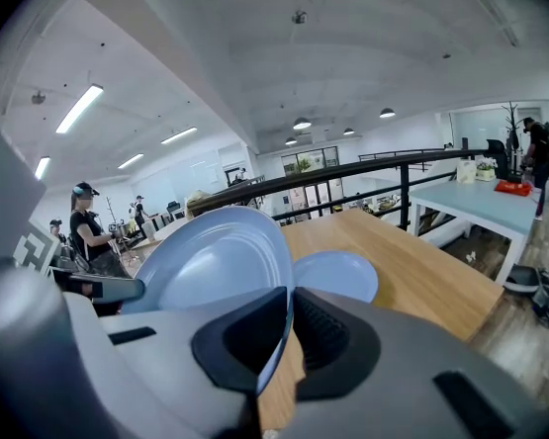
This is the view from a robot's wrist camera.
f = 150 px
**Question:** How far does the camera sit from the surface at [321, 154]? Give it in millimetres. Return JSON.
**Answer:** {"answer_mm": 6128}

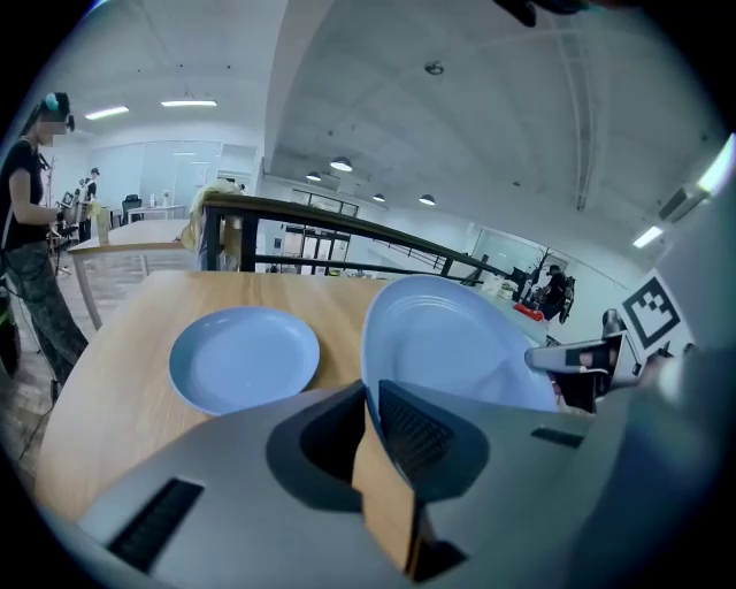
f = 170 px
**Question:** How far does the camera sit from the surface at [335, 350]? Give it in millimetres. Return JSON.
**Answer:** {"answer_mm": 343}

